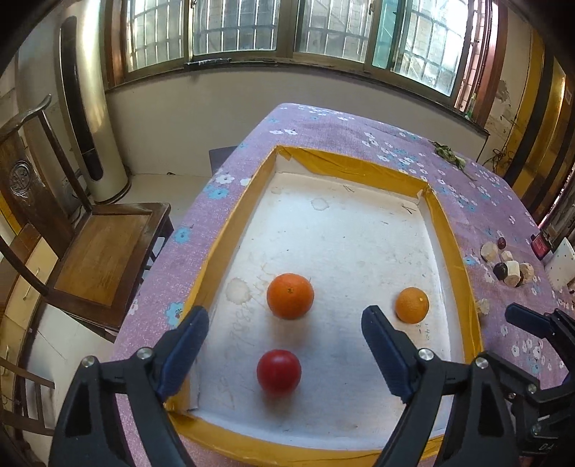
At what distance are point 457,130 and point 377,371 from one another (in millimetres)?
1507

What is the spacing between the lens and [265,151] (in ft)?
1.09

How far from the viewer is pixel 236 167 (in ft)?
0.97

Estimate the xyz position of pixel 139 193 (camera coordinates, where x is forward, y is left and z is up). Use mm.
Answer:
(1416, 1121, 417)

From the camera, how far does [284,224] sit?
9.22 inches

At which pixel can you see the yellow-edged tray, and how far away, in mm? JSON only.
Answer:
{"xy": [230, 229], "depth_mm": 180}

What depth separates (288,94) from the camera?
1.01m

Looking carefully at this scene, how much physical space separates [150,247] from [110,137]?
131.8 cm

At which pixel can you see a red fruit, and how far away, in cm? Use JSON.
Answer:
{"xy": [279, 369], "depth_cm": 11.9}

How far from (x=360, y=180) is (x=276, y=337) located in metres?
0.24

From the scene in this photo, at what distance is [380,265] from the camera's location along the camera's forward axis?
0.21 meters

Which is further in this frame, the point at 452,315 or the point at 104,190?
the point at 104,190

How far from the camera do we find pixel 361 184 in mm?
290

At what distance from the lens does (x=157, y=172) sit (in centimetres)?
153.1

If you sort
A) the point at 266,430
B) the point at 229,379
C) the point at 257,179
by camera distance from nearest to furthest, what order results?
the point at 266,430 → the point at 229,379 → the point at 257,179

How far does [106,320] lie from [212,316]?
1.444 ft

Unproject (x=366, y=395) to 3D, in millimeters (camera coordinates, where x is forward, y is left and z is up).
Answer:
(130, -61, -110)

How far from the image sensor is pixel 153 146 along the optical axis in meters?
1.34
